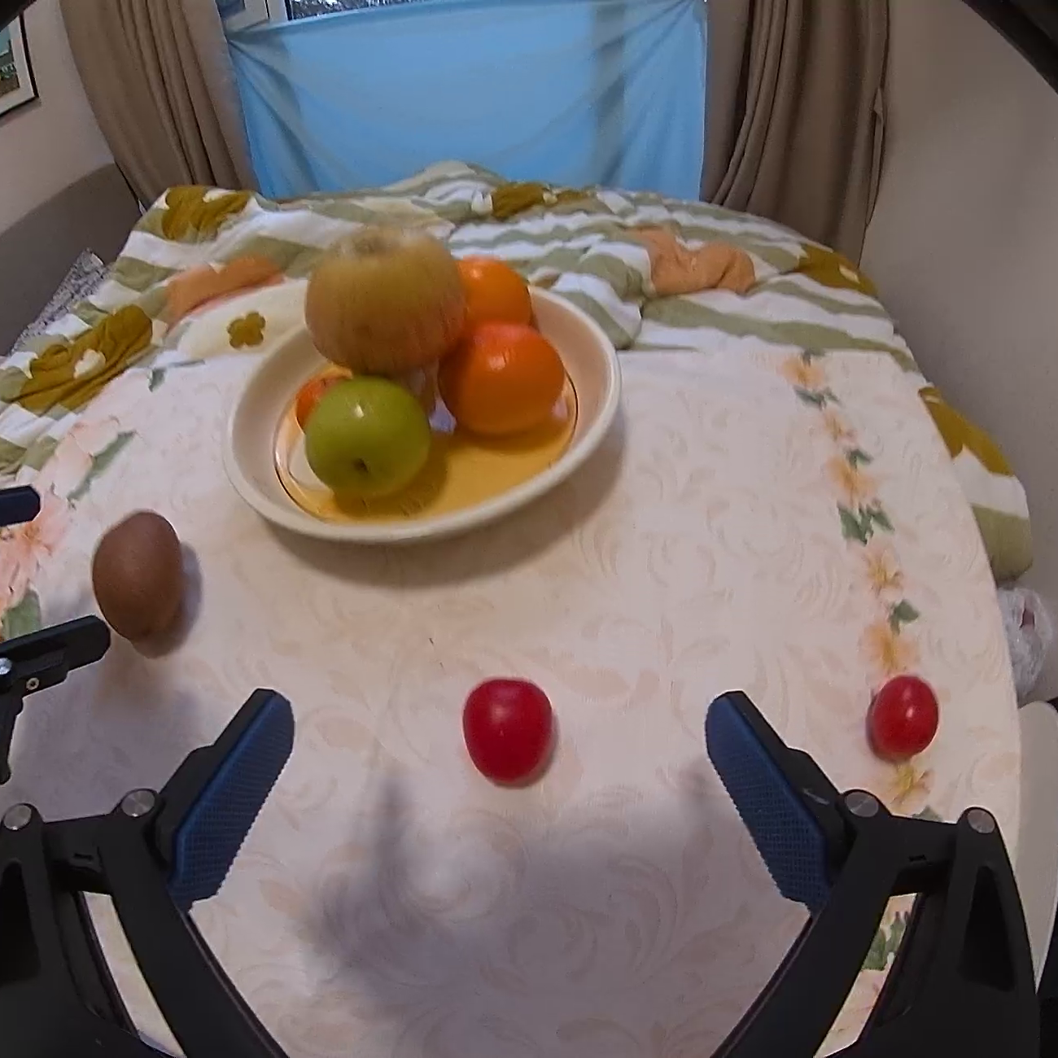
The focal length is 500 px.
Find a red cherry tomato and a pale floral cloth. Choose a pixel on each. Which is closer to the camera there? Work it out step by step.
Red cherry tomato: at (506, 729), depth ~ 15.0 cm
Pale floral cloth: at (659, 570), depth ~ 20.2 cm
Comparison: 15.0 < 20.2
Answer: red cherry tomato
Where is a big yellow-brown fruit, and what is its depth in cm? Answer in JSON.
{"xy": [384, 299], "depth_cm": 16.9}
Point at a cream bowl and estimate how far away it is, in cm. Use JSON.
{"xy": [594, 359], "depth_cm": 23.7}
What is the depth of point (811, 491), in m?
0.22
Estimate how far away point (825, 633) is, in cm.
18.0
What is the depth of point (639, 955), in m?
0.12
